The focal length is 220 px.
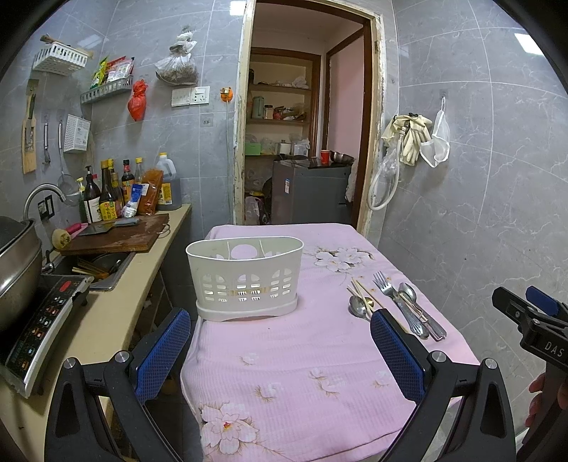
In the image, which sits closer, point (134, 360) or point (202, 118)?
point (134, 360)

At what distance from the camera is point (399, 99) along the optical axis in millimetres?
865

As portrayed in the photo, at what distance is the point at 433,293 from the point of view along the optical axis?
0.823 metres

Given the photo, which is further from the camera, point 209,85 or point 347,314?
point 209,85

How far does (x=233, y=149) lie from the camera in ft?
2.918

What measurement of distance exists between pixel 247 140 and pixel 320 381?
2.137 meters

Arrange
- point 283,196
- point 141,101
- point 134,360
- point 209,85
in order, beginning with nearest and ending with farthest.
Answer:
point 134,360
point 141,101
point 209,85
point 283,196

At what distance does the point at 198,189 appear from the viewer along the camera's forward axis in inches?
36.58

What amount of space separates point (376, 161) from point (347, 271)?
82.0 cm

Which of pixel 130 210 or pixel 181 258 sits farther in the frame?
pixel 181 258

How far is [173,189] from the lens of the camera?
820 millimetres

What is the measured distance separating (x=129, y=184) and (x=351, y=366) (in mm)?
1027

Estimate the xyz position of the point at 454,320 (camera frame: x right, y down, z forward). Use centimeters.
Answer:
(74.6, 30.9, 68.1)

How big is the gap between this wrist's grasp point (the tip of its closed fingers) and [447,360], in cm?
9.8

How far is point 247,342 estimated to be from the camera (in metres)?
0.319

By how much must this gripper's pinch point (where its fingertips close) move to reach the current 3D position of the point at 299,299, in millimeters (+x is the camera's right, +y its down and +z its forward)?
(36, 67, 293)

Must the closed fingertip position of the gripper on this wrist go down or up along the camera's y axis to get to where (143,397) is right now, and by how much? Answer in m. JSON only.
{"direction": "down", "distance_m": 0.021}

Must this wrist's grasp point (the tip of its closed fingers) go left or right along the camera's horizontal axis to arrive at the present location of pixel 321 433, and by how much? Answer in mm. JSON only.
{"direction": "right", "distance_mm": 46}

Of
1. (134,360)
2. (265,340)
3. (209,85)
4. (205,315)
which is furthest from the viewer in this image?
(209,85)

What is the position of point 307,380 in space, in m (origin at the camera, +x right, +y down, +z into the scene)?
(0.036, 0.176, 0.252)

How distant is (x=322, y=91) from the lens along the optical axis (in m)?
1.776

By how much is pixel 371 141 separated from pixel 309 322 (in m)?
1.060

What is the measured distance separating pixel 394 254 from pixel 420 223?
0.274 m

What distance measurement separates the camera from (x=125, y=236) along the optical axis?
1.782ft

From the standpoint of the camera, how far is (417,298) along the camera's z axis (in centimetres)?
42.3

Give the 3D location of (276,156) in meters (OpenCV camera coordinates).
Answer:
(-0.049, -0.933, 2.095)

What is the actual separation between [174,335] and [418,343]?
0.110 metres
